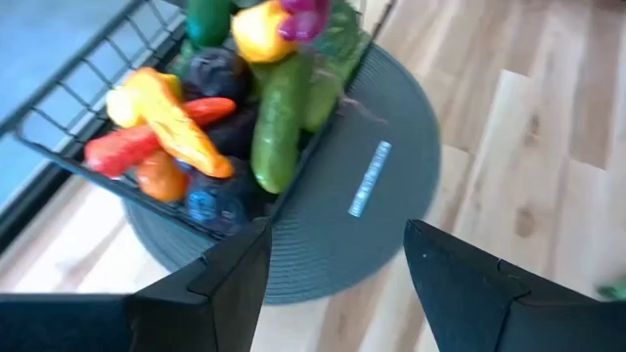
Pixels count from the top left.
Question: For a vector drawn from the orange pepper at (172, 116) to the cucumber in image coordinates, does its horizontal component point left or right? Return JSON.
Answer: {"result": "right"}

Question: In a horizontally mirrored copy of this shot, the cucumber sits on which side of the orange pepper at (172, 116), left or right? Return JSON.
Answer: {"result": "left"}

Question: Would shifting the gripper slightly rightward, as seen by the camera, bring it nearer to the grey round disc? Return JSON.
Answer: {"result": "yes"}

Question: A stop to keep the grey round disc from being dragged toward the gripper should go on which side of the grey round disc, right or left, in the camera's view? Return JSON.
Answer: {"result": "left"}

